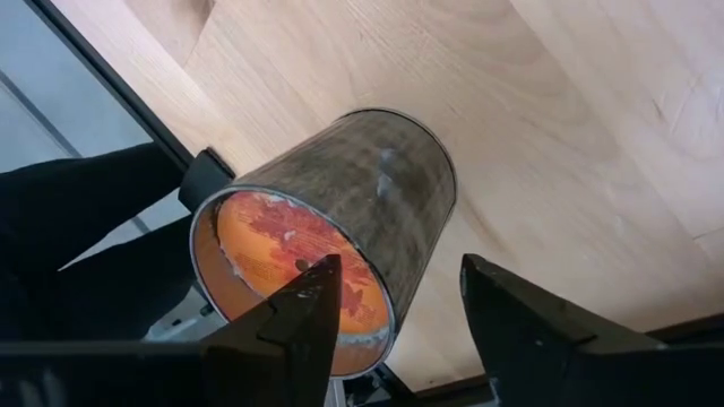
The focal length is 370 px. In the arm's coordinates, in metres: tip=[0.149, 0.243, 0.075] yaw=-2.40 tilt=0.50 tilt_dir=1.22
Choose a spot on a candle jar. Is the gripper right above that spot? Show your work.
Candle jar: pixel (338, 226)
Where the gripper would land: (399, 267)
Error right in the image ≈ -0.017 m
Error up in the image ≈ 0.014 m
Image right, in the arm's axes = (cos(yaw), sin(yaw)) = (cos(-2.40), sin(-2.40)) = (-0.737, -0.675)
Image up, in the arm's axes = (-sin(yaw), cos(yaw)) = (0.675, -0.737)
Move = error right × image right + error up × image up = -0.017 × (-0.737, -0.675) + 0.014 × (0.675, -0.737) = (0.022, 0.001) m
Target = tip + move = (0.149, 0.243) + (0.022, 0.001) = (0.171, 0.244) m
Distance to move = √(0.022² + 0.001²) = 0.022 m
Lined up (within 0.02 m)? 0.022 ≥ 0.02, so no
